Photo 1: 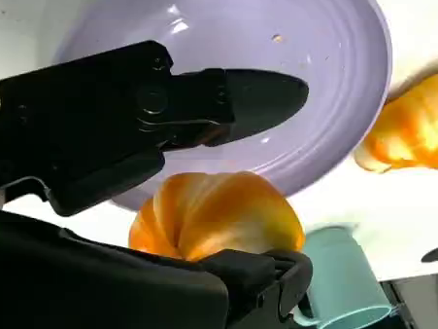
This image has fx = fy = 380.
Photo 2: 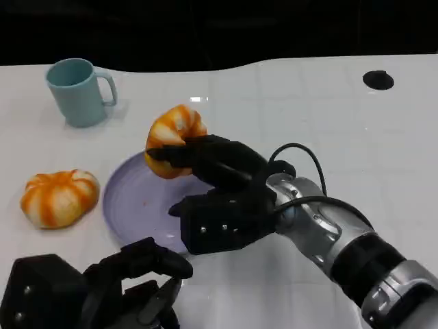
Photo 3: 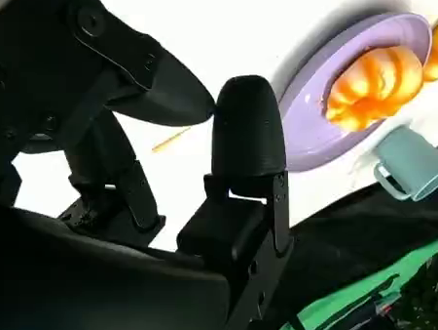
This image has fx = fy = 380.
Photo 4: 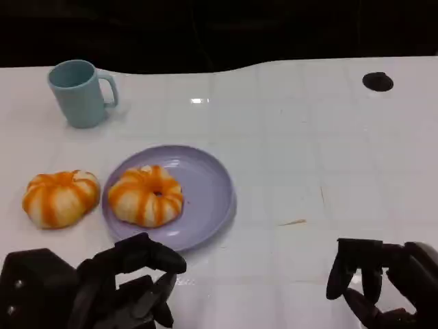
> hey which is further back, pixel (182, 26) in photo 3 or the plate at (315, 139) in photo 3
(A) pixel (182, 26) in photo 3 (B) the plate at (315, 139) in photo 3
B
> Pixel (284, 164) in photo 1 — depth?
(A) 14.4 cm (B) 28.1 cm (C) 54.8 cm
B
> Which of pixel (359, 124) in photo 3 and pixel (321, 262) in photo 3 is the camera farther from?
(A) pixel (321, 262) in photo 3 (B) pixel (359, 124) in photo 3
A
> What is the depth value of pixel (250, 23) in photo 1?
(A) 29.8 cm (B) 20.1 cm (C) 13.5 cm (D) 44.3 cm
B
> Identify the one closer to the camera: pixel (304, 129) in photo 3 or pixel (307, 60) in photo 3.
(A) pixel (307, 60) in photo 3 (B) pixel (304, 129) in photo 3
A
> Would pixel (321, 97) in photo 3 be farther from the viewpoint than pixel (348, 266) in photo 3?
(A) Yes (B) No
B
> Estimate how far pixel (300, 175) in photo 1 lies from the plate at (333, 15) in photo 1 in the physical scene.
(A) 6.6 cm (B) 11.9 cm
B
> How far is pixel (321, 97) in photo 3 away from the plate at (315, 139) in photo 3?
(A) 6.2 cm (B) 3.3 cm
A
